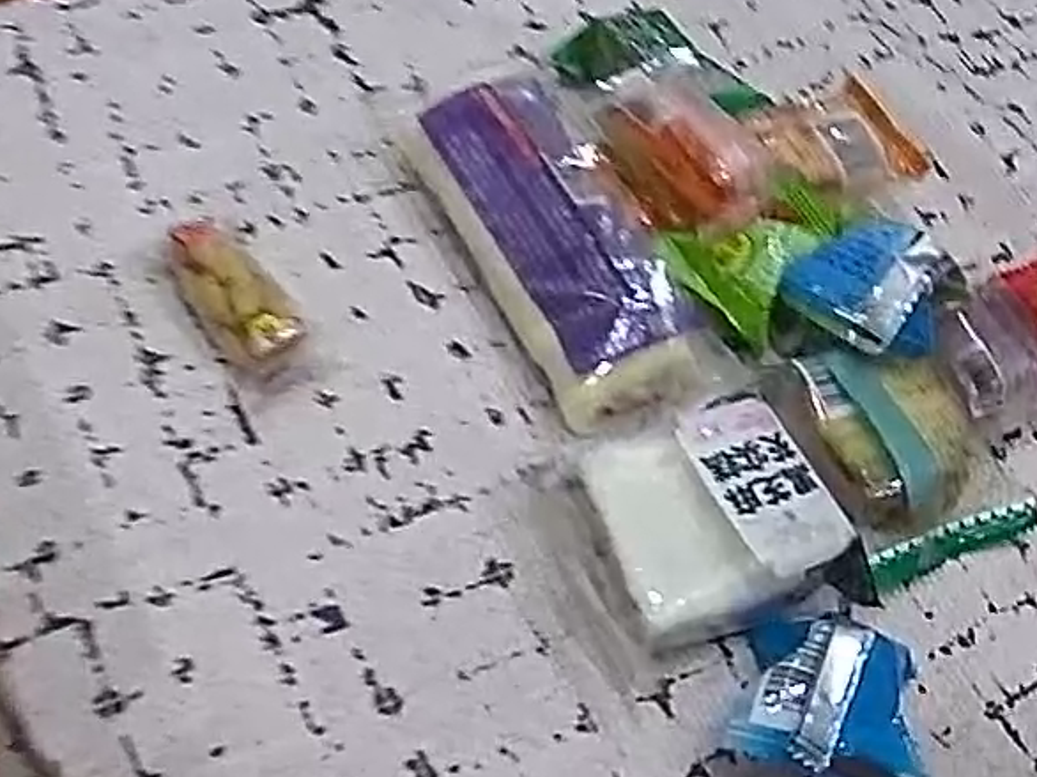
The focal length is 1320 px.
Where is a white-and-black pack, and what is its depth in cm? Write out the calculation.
Pixel: (721, 523)
Edges: (553, 600), (800, 452)
Apparent span = sqrt((800 - 553)**2 + (600 - 452)**2) = 288 px
Physical span ~ 7.2 cm
Distance = focal length * physical span / apparent span = 1320 * 7.2 / 288 = 33.0 cm
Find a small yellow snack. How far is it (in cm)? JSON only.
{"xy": [243, 310], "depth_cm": 34.6}
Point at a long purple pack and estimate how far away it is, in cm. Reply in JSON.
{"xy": [561, 239], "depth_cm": 35.7}
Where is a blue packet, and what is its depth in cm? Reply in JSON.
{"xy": [827, 700], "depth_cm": 27.7}
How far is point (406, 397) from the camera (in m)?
0.354
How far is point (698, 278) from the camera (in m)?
0.369
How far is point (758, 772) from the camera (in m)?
0.296
